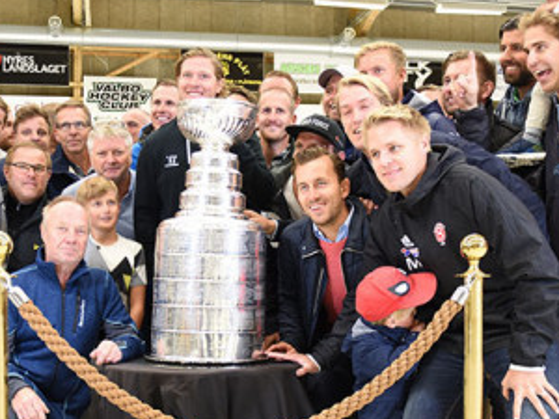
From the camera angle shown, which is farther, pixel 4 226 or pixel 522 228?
pixel 4 226

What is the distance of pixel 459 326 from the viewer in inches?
116

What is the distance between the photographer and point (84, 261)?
3.44 meters

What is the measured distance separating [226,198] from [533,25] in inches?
53.5

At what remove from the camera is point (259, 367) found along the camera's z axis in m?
2.88

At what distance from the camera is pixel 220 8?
47.0ft

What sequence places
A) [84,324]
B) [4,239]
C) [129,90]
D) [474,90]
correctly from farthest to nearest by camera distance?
[129,90] > [474,90] > [84,324] > [4,239]

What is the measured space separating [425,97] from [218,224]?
4.33ft

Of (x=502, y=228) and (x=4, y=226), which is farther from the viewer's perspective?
(x=4, y=226)

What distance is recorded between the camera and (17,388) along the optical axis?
2.98 metres

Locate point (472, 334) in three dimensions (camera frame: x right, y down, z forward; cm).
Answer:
(61, 40, 267)

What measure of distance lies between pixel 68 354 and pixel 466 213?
140cm

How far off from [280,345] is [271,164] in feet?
4.51

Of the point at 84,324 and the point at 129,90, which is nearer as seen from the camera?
the point at 84,324

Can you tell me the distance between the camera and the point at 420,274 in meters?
2.86

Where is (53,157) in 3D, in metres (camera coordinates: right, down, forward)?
(-1.30, -0.30, 4.66)

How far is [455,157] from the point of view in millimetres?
2920

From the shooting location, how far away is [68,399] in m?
3.14

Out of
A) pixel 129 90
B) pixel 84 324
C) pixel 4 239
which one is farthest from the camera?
pixel 129 90

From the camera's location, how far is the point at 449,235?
2853mm

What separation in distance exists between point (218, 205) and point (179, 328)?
0.47 meters

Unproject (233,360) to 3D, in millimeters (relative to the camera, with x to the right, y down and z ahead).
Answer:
(-164, 538, 2944)

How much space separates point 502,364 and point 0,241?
171 cm
